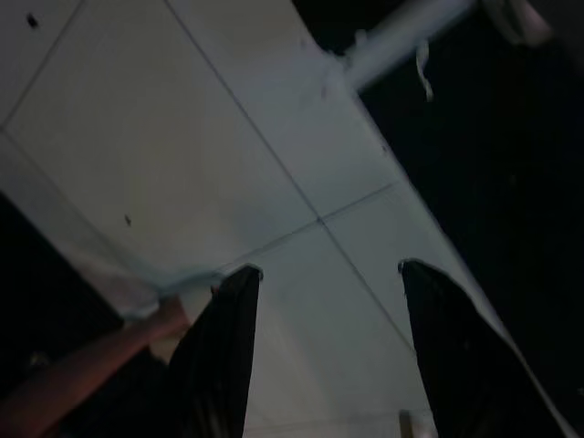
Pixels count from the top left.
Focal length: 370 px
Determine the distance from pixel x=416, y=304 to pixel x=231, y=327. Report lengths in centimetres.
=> ~4.9 centimetres
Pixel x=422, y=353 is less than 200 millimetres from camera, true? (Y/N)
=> Y
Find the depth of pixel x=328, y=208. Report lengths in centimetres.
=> ~60.4 centimetres
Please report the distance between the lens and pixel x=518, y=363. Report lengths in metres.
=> ~0.071 metres
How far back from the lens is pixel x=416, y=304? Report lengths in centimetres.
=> ~9.7 centimetres
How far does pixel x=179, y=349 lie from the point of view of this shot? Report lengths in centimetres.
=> ~7.5 centimetres
